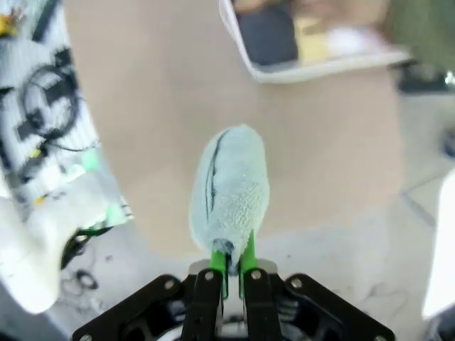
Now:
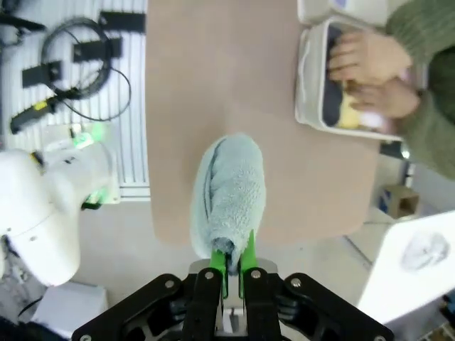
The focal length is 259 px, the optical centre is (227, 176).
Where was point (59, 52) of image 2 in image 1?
[35, 102]
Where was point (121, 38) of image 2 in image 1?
[75, 70]
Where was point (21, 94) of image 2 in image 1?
[20, 147]
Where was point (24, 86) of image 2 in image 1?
[21, 140]
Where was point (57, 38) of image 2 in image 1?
[30, 91]
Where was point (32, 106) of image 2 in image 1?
[30, 156]
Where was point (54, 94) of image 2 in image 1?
[43, 139]
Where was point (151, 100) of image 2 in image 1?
[97, 117]
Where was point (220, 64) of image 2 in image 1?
[143, 53]
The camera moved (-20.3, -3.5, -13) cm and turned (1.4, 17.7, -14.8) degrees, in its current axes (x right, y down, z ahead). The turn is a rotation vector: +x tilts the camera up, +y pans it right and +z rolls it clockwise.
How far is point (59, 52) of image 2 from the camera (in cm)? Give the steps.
Same point in image 1: (35, 102)
Lens distortion: too large to triangulate
Depth by eye ~ 55.5 cm
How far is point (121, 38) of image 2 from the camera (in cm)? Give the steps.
Same point in image 1: (75, 70)
Lens distortion: too large to triangulate
Depth by eye ~ 57.0 cm
